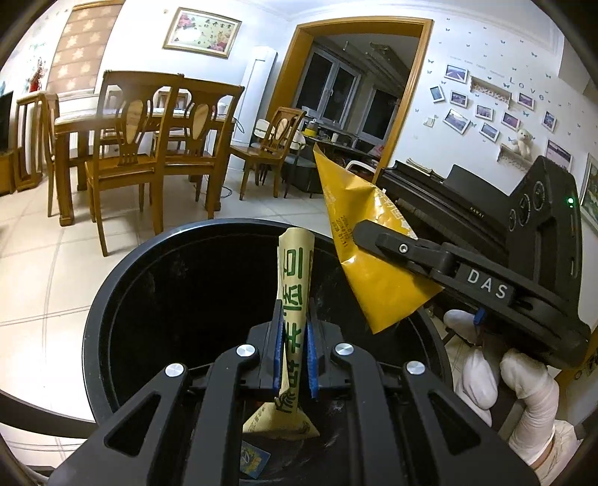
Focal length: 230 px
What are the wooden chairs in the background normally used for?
They are normally used for sitting on.
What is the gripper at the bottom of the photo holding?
It is holding a pale yellowish wrapper with green lettering between its jaws.
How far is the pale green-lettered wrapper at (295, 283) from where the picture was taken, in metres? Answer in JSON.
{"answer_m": 0.11}
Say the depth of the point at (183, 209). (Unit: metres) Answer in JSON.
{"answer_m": 1.83}
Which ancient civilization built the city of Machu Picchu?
The Inca civilization built Machu Picchu.
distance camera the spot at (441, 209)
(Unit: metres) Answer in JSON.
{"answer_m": 1.17}
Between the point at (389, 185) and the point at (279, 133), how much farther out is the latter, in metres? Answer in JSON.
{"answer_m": 0.98}
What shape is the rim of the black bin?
The rim of the bin is round.
